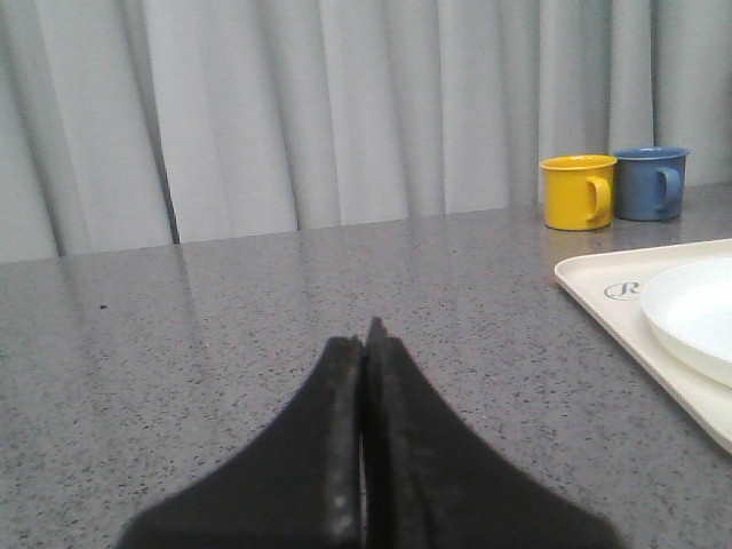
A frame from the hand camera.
Does the point at (x=77, y=161) or the tray at pixel (x=605, y=300) sit farther from the camera? point at (x=77, y=161)
Please verify whether the lens is less than 0.42 m from the point at (x=103, y=245). Return a boolean. False
For this photo, is the point at (x=45, y=435) or the point at (x=692, y=49) closer to the camera? point at (x=45, y=435)
